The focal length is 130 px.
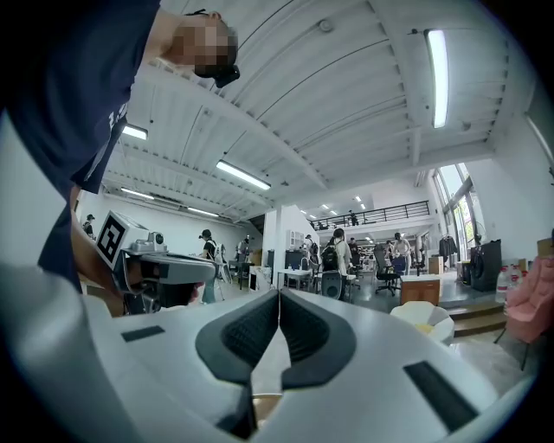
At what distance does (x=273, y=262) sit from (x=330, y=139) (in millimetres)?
3307

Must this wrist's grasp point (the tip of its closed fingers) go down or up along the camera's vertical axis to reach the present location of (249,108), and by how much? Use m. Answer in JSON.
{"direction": "up", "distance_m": 1.565}

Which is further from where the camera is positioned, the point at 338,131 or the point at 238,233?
the point at 238,233

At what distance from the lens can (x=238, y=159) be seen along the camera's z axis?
2.390 m

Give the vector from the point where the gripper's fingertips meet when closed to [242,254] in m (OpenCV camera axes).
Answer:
(-1.343, 1.126, 4.526)

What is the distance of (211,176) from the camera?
293.3 cm

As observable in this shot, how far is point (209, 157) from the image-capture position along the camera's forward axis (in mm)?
2279

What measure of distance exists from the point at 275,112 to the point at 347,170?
1.907 meters

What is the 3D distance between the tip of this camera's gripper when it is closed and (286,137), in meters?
2.260

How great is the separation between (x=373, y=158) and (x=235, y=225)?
17.236 ft

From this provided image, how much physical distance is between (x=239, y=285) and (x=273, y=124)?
181.97 inches

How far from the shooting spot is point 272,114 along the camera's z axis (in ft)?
4.844

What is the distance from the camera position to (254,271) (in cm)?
351.8

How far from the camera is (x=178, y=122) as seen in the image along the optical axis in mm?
1416

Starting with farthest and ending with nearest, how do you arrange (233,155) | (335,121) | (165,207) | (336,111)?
(165,207)
(233,155)
(335,121)
(336,111)

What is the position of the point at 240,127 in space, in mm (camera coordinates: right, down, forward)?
(-593, -1439, 1669)

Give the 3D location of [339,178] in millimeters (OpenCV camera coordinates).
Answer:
(1415, -1040, 2821)

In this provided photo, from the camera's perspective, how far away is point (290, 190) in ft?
11.824

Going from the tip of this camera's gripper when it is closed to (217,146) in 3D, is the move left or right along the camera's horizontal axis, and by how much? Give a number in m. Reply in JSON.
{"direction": "left", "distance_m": 1.104}

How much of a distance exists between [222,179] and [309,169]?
2.176 metres

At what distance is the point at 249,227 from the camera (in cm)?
560.2

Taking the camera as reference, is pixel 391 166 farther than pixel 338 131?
Yes

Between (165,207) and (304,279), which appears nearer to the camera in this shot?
(304,279)

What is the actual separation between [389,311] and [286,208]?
144.71 inches

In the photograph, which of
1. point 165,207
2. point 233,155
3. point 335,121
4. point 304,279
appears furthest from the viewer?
point 165,207

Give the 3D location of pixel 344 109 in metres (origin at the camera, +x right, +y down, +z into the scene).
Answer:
(0.844, -1.485, 1.280)

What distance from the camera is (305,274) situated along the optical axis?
2880mm
